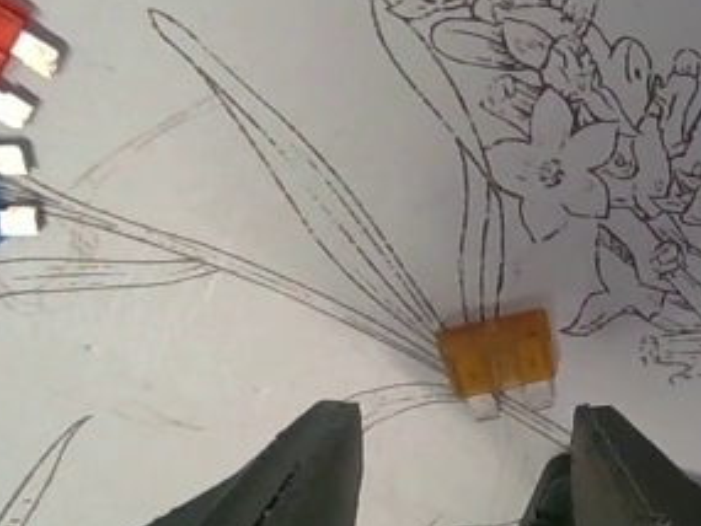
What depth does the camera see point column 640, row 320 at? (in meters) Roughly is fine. 0.16 m.
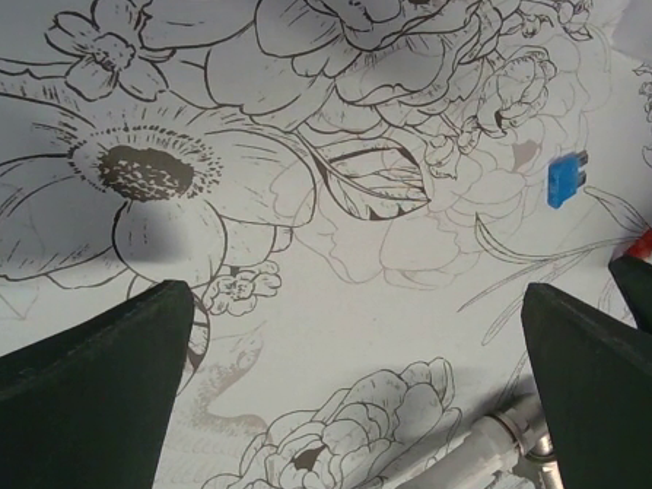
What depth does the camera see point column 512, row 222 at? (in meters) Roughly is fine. 0.22 m.
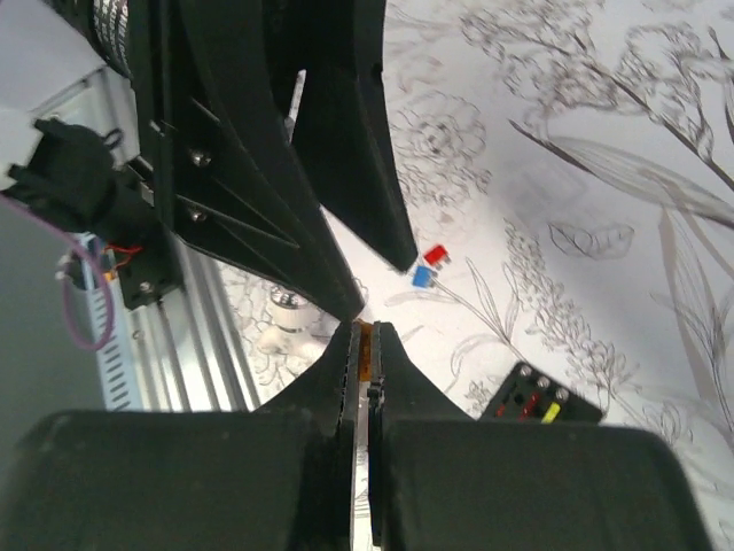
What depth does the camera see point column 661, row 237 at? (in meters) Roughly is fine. 0.36 m.
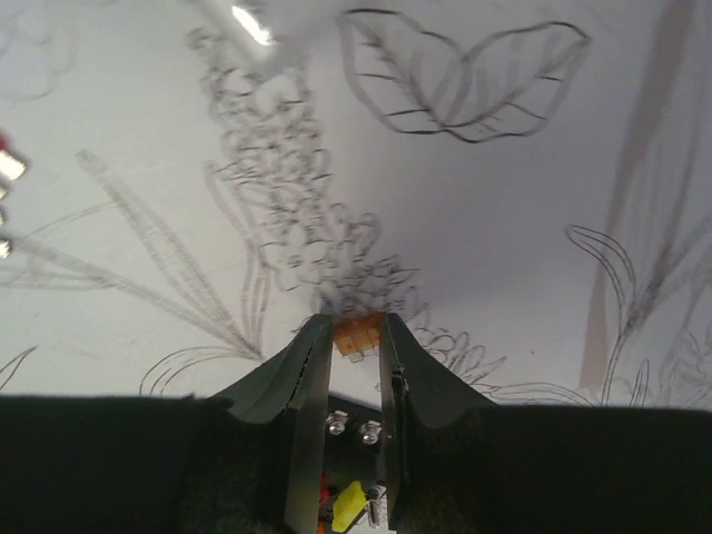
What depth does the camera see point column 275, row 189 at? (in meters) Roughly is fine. 0.13 m.
